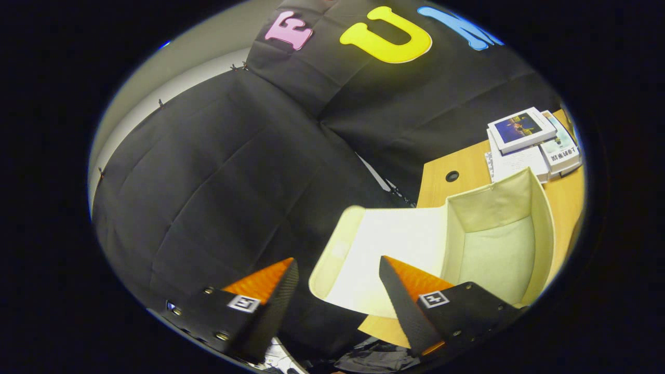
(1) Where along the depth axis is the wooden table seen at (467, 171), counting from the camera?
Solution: 46 centimetres
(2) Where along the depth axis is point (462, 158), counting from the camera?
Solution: 52 centimetres
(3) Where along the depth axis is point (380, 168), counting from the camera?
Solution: 81 centimetres
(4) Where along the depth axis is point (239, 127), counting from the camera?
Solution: 49 centimetres
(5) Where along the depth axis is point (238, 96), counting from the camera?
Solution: 48 centimetres
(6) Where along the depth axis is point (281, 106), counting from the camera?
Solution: 59 centimetres
